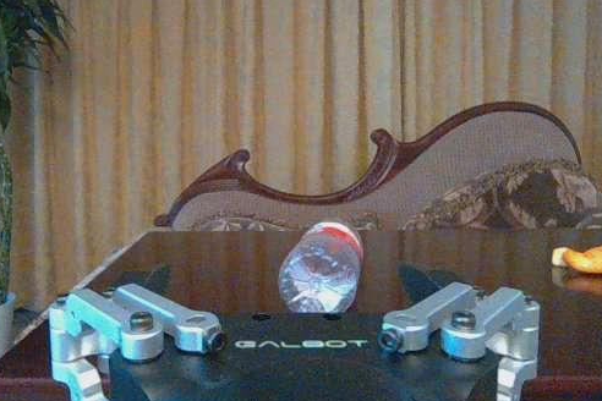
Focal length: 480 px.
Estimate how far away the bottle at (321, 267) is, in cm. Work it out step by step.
Actual span ≈ 6.6 cm
Endpoints: (282, 264), (361, 272)
Span in the image = √((361 − 282)² + (272 − 264)²) = 79 px
Depth = focal length × actual span ÷ span in the image = 480 × 6.6 ÷ 79 = 40.1 cm
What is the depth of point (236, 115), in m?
2.453
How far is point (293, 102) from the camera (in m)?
2.452
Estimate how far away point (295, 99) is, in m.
2.452
